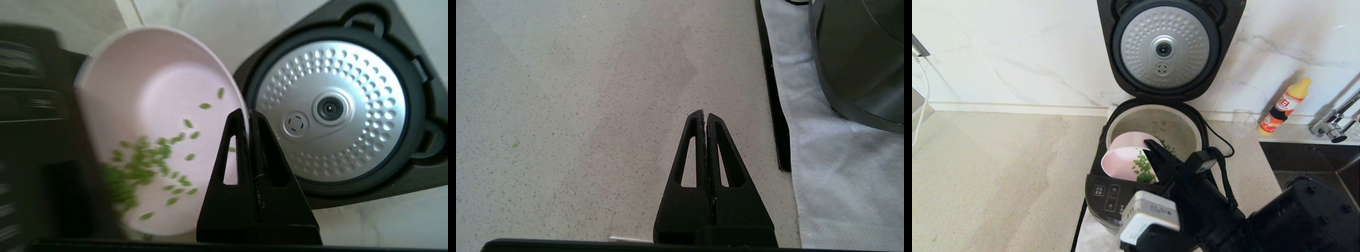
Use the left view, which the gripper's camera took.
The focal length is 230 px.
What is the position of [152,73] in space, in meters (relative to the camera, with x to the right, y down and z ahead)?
(-0.056, -0.039, 0.171)

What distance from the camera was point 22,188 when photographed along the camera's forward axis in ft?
0.352

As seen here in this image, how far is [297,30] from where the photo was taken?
332 millimetres

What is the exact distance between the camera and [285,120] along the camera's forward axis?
348 mm

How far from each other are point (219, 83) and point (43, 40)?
118 millimetres

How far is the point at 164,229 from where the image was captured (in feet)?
0.463

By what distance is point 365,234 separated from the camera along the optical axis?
443mm

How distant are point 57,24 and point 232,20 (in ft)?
1.046

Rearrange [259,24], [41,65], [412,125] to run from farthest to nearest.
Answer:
[259,24]
[412,125]
[41,65]

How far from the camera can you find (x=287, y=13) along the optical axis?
17.58 inches

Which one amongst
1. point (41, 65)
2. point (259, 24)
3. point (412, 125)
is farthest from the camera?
point (259, 24)

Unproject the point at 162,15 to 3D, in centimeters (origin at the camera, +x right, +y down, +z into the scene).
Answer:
(-14.9, -26.0, 52.9)

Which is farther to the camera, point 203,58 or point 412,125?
point 412,125

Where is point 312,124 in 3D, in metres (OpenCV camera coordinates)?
(0.127, -0.003, 0.330)

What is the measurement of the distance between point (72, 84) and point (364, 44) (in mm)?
333

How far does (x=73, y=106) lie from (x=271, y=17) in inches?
16.57

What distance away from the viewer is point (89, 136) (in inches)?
5.79

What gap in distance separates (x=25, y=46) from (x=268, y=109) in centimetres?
29.6

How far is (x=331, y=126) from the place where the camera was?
0.317 m

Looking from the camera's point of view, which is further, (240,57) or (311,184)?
(240,57)

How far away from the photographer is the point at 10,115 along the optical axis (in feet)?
0.378

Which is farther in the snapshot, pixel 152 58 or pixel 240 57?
pixel 240 57

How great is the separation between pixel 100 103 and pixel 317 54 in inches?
11.37
